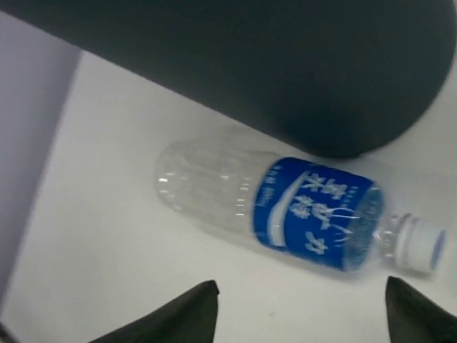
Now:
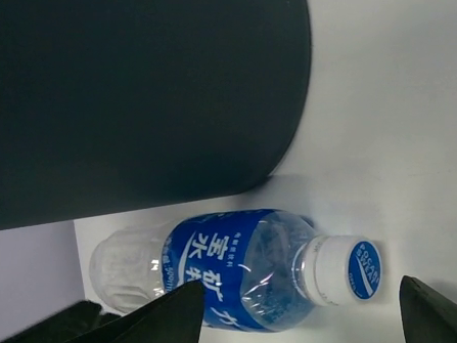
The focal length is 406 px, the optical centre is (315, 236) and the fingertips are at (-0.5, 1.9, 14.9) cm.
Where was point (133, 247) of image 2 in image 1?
[227, 158]
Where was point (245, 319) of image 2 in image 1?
[335, 250]
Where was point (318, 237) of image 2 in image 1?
[411, 214]
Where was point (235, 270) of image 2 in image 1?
[347, 212]
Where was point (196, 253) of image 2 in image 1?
[310, 187]
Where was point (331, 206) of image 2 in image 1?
[412, 197]
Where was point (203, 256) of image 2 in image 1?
[318, 191]
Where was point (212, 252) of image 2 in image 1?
[327, 191]
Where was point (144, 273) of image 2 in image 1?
[234, 184]
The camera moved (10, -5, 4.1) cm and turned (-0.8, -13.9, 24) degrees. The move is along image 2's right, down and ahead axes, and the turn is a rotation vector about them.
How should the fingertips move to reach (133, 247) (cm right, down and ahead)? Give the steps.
In image 1: (227, 158)
Lens distortion: small
Corrected for the turn = (227, 158) rotated by (0.8, 13.9, -24) degrees = (300, 176)
Shift in x = 300 - 133 = 167 px
Pixels from centre = 300 - 315 = -15 px
Depth = (focal length * move right - pixels from centre * move ahead) / shift = (406 * 10 - (-15) * 4.1) / 167 = (4060 - (-61.5)) / 167 = 4121.5 / 167 = 24.7 cm
Right of the camera = (x - centre x) * depth / focal length = (133 - 315) * 24.7 / 406 = -11.1 cm
Down from the camera = (y - centre y) * depth / focal length = (247 - 236) * 24.7 / 406 = 0.7 cm
Offset = (right, down, depth) - fingertips = (-11.1, 0.7, 24.7) - (-0.5, 1.9, 14.9) = (-10.6, -1.2, 9.8) cm
Between the fingers? no
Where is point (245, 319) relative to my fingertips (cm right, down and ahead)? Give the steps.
In image 1: (335, 250)
Lens distortion: small
Corrected for the turn = (335, 250) rotated by (0.8, 13.9, -24) degrees = (437, 214)
Shift in x = 437 - 245 = 192 px
Pixels from centre = 437 - 315 = 122 px
Depth = (focal length * move right - pixels from centre * move ahead) / shift = (406 * 10 - 122 * 4.1) / 192 = (4060 - 500.2) / 192 = 3559.8 / 192 = 18.5 cm
Right of the camera = (x - centre x) * depth / focal length = (245 - 315) * 18.5 / 406 = -3.2 cm
Down from the camera = (y - centre y) * depth / focal length = (319 - 236) * 18.5 / 406 = 3.8 cm
Offset = (right, down, depth) - fingertips = (-3.2, 3.8, 18.5) - (-0.5, 1.9, 14.9) = (-2.7, 1.9, 3.6) cm
Between the fingers? no
